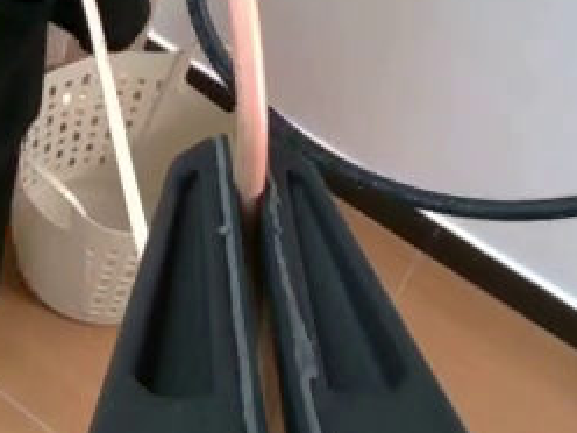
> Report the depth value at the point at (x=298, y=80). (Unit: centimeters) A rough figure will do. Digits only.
162
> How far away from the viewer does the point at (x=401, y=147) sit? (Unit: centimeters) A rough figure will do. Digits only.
159
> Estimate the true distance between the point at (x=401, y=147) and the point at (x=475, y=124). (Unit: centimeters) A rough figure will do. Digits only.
17
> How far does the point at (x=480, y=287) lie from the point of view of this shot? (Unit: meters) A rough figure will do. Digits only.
1.65
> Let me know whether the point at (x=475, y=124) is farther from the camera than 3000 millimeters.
No.
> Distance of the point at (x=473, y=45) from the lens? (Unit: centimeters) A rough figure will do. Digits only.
139
